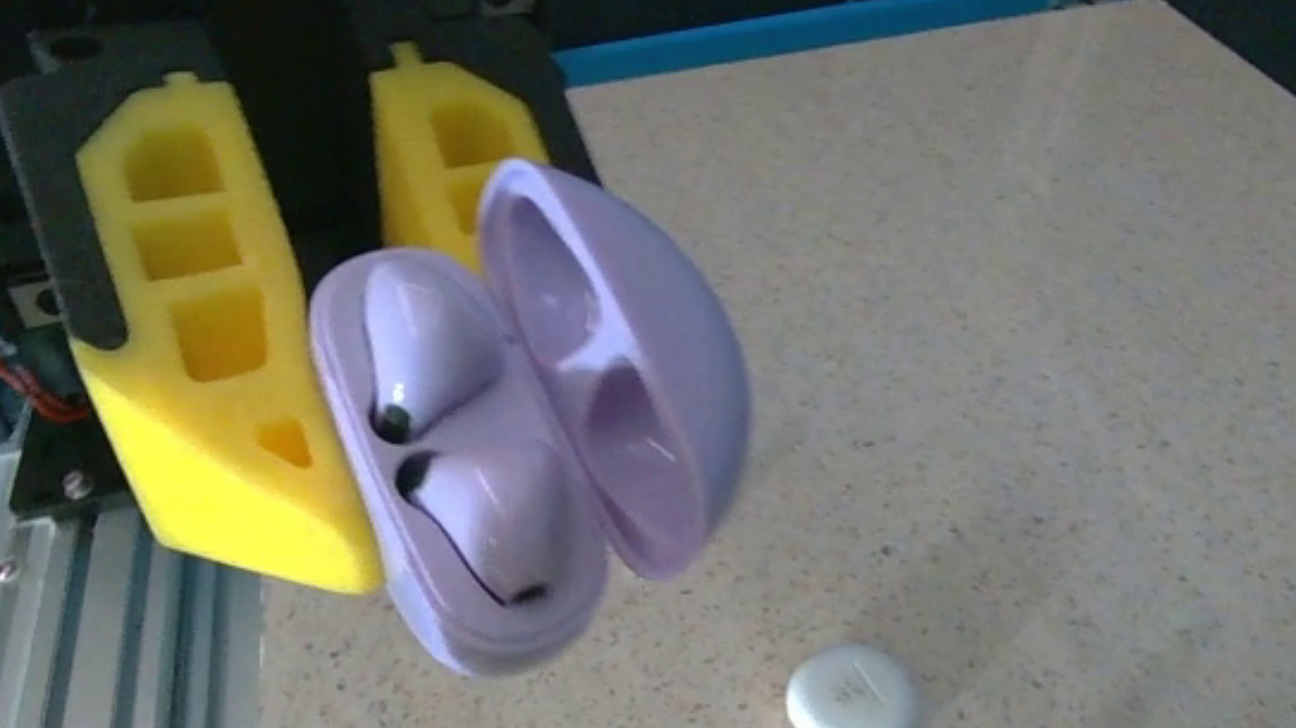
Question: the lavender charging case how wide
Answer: Roughly 4.2 centimetres

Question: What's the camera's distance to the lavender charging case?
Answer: Roughly 9.1 centimetres

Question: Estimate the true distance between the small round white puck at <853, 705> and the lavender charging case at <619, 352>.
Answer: Roughly 29.1 centimetres

